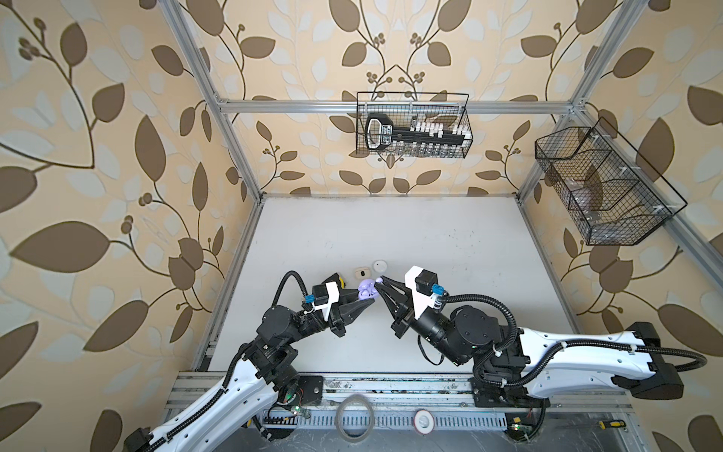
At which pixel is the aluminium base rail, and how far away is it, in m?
(361, 402), 0.697 m
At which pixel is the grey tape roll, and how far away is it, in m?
(339, 411), 0.686 m
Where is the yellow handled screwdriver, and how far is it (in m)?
(603, 425), 0.695 m
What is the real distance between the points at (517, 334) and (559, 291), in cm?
66.3
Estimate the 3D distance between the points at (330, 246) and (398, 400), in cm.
55.4
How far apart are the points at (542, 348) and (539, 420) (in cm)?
40.5
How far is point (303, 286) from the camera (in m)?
0.545
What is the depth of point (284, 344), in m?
0.544
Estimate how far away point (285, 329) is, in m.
0.512
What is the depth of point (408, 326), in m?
0.474
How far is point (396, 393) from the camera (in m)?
0.757
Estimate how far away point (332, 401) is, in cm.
73.5
